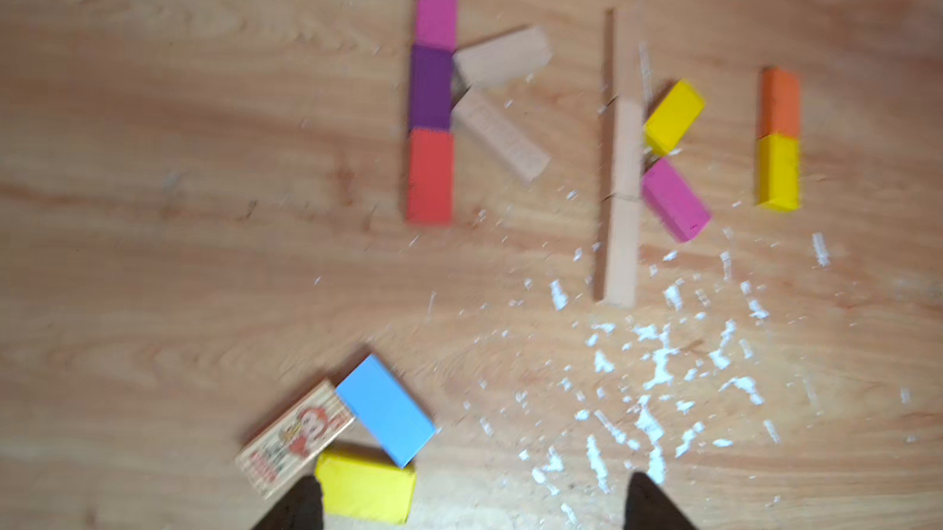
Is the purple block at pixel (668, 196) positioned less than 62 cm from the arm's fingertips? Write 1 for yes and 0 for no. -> 1
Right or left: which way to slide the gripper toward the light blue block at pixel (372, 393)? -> left
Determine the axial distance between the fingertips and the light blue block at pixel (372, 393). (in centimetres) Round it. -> 12 cm
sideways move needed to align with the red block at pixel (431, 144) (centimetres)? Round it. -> left 3 cm
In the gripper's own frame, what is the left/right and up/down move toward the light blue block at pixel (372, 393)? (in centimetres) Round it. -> left 6 cm and down 8 cm
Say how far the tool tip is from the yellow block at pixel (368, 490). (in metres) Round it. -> 0.16 m
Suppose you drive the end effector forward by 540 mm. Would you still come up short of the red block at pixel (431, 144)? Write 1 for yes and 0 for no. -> 0
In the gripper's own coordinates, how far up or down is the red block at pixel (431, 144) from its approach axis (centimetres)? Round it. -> up 4 cm
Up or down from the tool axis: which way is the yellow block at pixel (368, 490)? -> down
